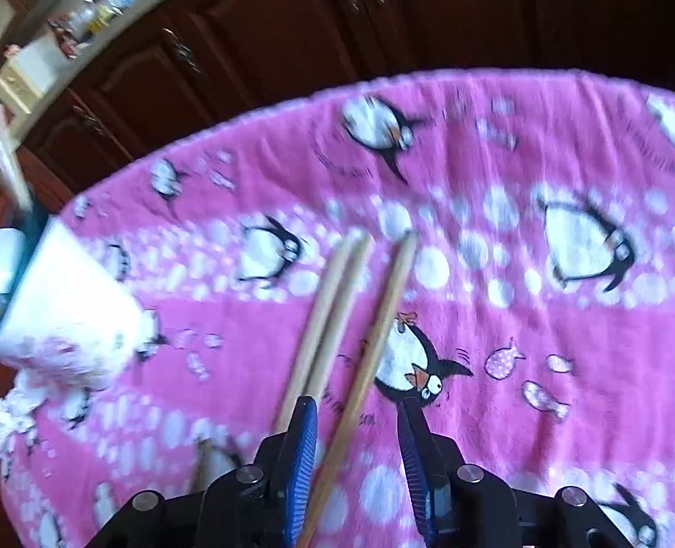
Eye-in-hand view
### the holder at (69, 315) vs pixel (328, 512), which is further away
the holder at (69, 315)

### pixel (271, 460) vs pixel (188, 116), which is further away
pixel (188, 116)

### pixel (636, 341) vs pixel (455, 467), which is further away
pixel (636, 341)

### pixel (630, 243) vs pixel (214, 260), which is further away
pixel (214, 260)

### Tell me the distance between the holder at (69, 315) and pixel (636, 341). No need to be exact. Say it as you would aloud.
thirty-two centimetres

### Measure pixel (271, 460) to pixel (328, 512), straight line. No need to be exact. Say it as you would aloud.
seven centimetres

